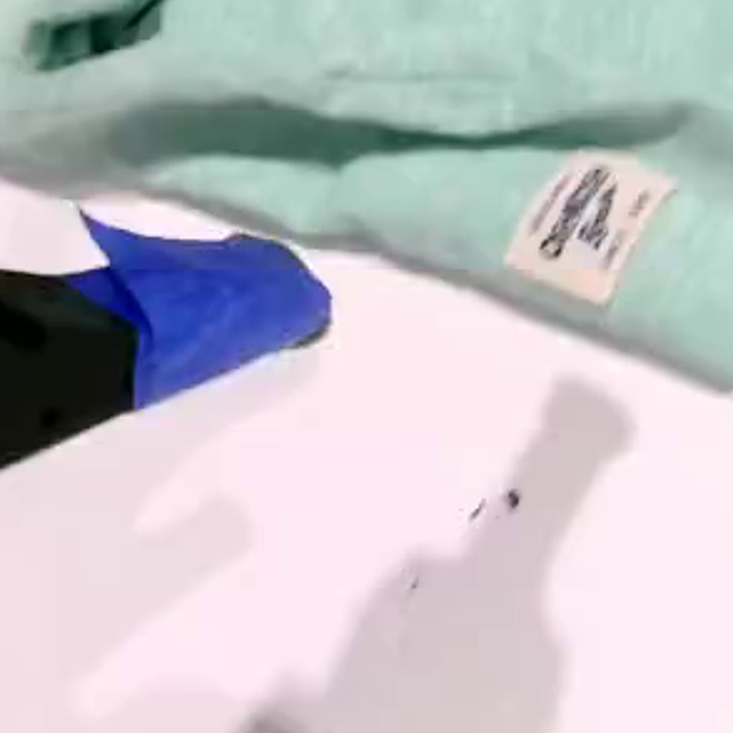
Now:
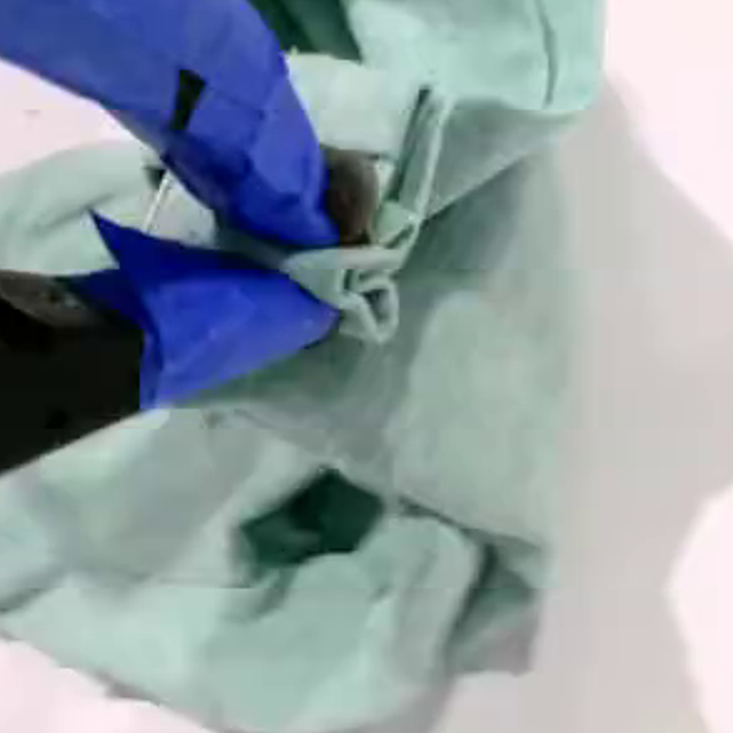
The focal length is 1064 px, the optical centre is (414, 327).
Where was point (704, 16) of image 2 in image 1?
out of view
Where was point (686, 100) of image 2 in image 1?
out of view
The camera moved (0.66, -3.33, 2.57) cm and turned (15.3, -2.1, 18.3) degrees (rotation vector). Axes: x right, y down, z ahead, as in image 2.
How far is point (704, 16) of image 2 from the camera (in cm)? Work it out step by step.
In image 1: out of view, so can't triangulate
Estimated depth ≈ 16.3 cm
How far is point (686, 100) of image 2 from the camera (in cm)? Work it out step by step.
In image 1: out of view, so can't triangulate
Estimated depth ≈ 16.1 cm
